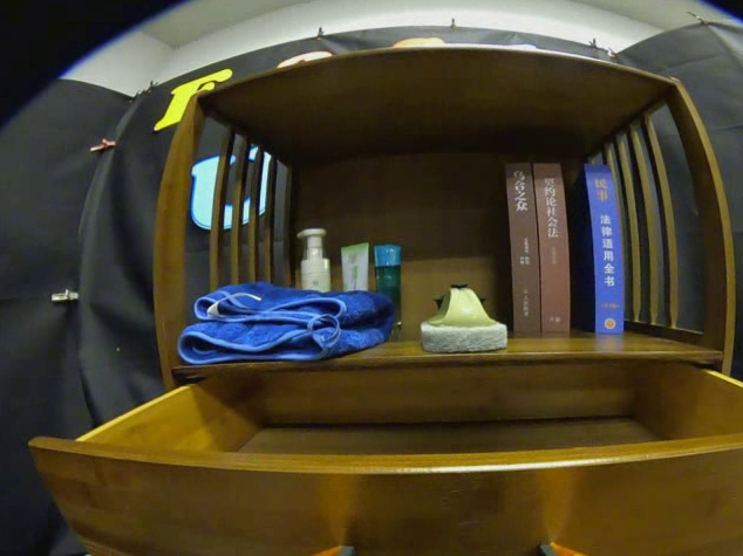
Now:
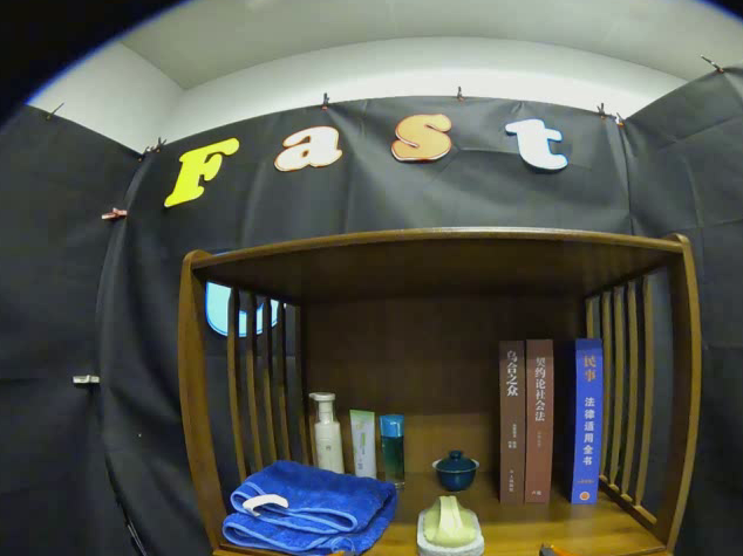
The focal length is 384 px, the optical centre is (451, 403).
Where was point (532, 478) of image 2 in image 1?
[549, 300]
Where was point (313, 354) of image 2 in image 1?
[303, 213]
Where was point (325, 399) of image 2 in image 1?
[314, 234]
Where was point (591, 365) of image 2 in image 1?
[603, 187]
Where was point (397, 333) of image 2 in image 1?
[393, 183]
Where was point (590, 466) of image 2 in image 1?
[613, 288]
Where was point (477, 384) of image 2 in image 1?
[480, 229]
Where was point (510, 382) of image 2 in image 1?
[518, 198]
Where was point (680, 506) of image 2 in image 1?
[729, 295]
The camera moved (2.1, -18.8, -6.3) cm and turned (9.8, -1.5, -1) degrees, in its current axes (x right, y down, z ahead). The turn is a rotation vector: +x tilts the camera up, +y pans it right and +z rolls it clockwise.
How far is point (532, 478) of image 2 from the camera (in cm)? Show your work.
In image 1: (549, 300)
Lens distortion: too large to triangulate
Depth ≈ 53.8 cm
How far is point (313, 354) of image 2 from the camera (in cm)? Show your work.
In image 1: (303, 213)
Lens distortion: too large to triangulate
Depth ≈ 68.9 cm
